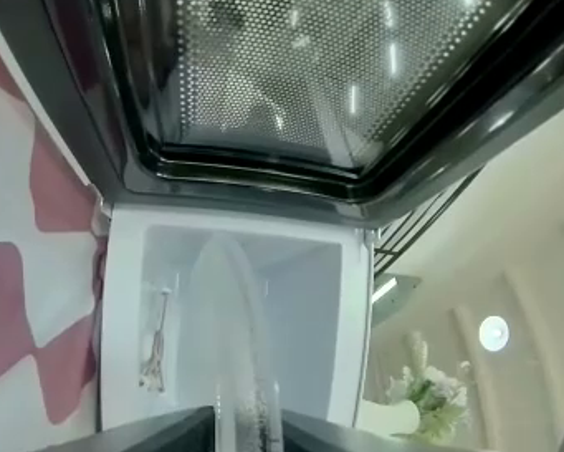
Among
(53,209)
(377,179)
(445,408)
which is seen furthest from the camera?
(445,408)

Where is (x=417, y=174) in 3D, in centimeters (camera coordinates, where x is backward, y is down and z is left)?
(-15.1, -3.3, -8.1)

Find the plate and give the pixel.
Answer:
(245,442)

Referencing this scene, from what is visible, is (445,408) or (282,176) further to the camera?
(445,408)

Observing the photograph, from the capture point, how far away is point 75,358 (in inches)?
5.01

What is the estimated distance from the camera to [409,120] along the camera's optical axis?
142 mm

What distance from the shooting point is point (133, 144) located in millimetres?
129

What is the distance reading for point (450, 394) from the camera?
32.4 centimetres

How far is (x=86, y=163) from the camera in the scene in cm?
12.9

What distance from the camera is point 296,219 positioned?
0.23 metres

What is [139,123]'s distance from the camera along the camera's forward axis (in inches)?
5.07

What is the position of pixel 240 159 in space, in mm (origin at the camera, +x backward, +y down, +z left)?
(-166, -44, 26)

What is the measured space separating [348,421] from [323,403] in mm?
29

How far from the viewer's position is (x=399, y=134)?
0.15m

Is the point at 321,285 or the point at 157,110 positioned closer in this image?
the point at 157,110

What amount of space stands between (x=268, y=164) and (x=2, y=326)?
0.590 ft

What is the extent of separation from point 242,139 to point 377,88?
81mm

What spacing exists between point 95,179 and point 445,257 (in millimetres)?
4117
